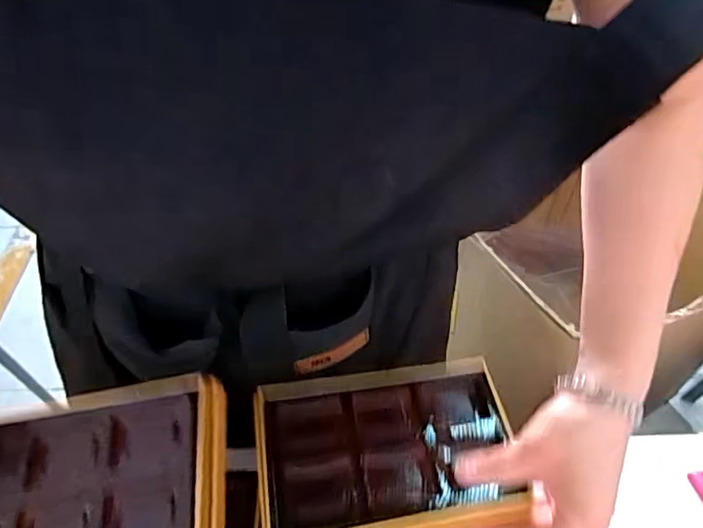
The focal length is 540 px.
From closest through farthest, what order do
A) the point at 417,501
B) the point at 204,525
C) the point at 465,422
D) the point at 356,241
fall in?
the point at 356,241
the point at 204,525
the point at 417,501
the point at 465,422

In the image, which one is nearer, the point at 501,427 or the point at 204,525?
the point at 204,525

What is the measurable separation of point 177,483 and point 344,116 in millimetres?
234

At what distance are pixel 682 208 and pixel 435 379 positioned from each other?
0.20 meters

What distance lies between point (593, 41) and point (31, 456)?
0.36 m

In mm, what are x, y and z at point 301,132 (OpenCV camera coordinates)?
(-16, -46, 191)

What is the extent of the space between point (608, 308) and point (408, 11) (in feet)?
0.83

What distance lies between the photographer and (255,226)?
0.756ft

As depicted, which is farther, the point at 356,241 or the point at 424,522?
the point at 424,522

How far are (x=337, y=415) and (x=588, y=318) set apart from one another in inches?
6.99

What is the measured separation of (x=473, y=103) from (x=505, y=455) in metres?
0.24

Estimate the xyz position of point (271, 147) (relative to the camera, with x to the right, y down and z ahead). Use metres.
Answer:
(-0.027, -0.042, 0.196)

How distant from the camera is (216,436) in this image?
13.14 inches

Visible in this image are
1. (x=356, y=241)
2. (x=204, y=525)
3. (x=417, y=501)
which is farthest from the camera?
(x=417, y=501)

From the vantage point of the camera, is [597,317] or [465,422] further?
[465,422]

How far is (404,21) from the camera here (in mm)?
153

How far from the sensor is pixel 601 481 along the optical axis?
30.8 centimetres

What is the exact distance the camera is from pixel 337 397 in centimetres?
37.2

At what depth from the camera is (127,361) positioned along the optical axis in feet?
1.31

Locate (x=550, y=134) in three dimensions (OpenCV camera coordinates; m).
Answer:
(0.073, -0.047, 0.191)

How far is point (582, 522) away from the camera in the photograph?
0.31 meters

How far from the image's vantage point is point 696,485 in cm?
47.6

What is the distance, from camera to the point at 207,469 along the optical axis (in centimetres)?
31.7
